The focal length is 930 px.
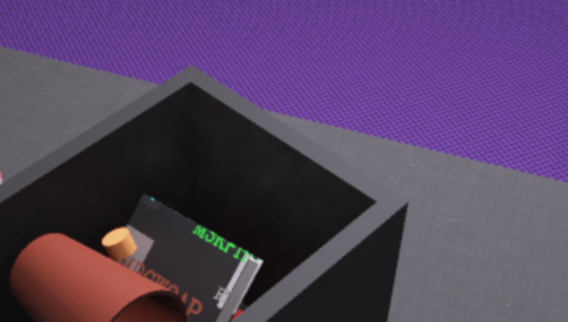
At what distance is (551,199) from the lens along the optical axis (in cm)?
90.6

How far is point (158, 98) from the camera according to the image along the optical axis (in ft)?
2.17

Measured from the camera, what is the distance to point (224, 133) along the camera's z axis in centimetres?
68.0

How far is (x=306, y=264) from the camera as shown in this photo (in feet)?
1.82

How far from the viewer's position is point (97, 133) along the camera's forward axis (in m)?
0.63

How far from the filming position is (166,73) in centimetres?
215.3
